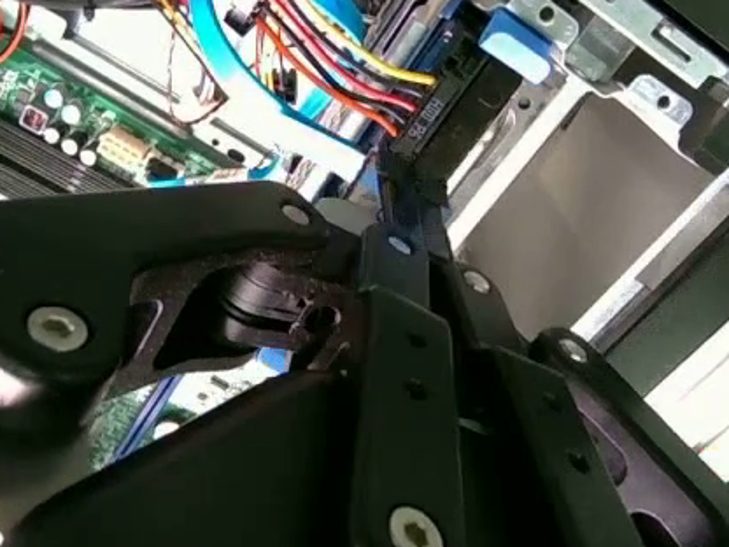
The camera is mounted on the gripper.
distance from camera to the point at 461,267 ... 13.3 centimetres.
the point at 579,113 depth ... 30.0 centimetres.
depth of the point at 535,426 ... 8.9 centimetres.
the point at 563,530 or the point at 600,244 farther away ... The point at 600,244.
the point at 477,332 or the point at 554,319 nearer camera ... The point at 477,332.
